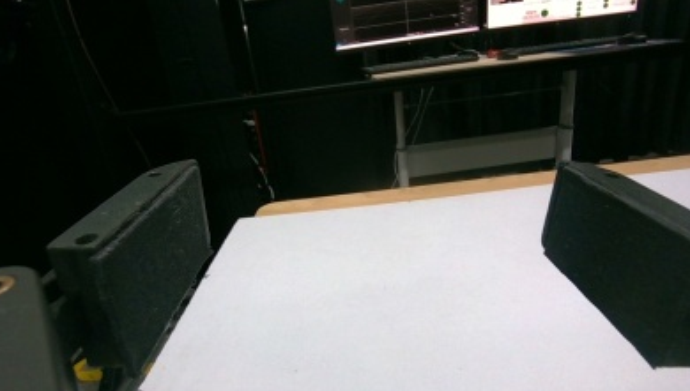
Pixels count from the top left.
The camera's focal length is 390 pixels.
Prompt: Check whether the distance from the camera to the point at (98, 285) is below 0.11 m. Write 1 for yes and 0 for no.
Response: 1

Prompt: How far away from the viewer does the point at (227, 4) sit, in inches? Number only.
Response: 62.6

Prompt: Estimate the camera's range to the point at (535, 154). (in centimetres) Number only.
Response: 184.7

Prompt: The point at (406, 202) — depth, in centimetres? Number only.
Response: 45.8

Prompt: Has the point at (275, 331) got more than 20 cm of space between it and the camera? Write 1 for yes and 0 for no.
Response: 1

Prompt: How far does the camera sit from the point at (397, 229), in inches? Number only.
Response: 15.4

